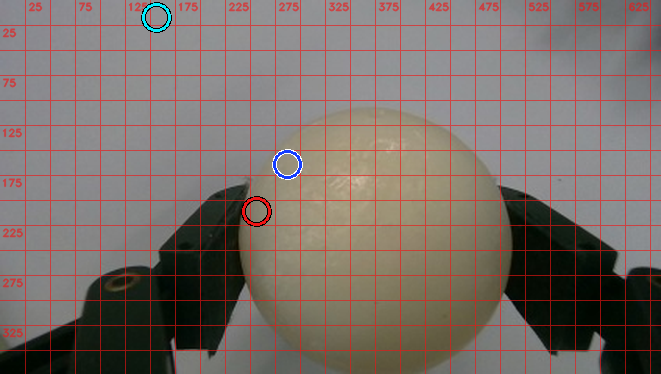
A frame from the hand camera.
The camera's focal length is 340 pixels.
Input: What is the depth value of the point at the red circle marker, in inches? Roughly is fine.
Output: 3 inches.
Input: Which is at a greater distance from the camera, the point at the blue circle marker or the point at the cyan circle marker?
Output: The point at the cyan circle marker.
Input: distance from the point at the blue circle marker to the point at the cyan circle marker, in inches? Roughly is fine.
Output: 8 inches.
